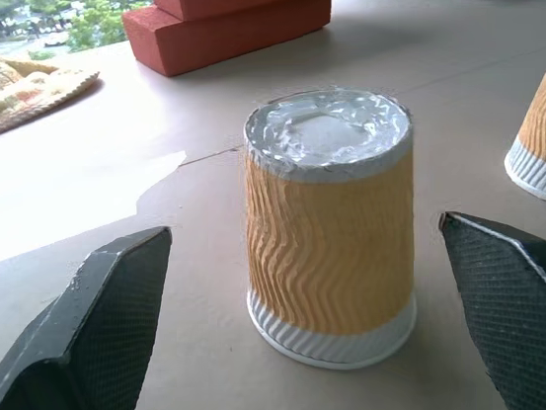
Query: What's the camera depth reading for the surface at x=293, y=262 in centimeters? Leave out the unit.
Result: 12.4
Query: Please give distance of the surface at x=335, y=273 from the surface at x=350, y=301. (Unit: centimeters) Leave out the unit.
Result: 1.4
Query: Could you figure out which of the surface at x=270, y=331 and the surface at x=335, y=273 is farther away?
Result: surface at x=270, y=331
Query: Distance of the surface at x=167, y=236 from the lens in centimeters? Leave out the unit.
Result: 10.0
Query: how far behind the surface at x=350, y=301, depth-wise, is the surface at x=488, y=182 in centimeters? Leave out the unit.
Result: 8.5
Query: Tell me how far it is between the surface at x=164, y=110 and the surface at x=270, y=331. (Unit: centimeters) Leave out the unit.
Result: 27.3
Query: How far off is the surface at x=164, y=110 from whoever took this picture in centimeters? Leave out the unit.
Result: 36.3
